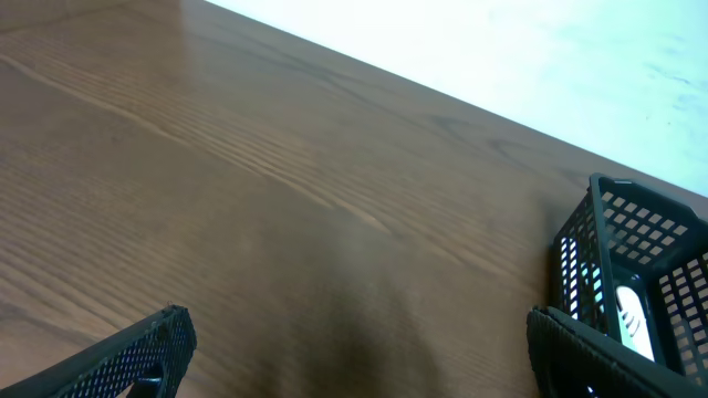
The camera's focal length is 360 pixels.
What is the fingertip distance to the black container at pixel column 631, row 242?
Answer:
39.1 cm.
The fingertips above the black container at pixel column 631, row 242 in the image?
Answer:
No.
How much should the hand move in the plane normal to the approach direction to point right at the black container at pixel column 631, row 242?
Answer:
Right: 28.2 cm, then down: 12.9 cm.
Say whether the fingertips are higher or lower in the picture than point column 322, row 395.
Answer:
Higher.
